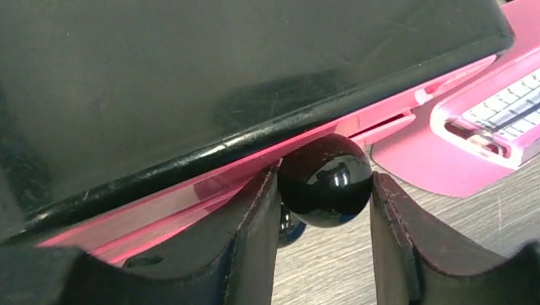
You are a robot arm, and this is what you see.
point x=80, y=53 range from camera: 3.8 in.
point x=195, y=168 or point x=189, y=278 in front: Point x=189, y=278.
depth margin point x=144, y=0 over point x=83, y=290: 2.6 in.
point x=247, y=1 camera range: 4.4 in.
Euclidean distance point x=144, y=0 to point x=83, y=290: 3.3 in.
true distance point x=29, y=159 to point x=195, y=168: 1.2 in.
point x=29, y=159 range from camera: 3.5 in.
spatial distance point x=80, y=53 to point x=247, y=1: 1.6 in.
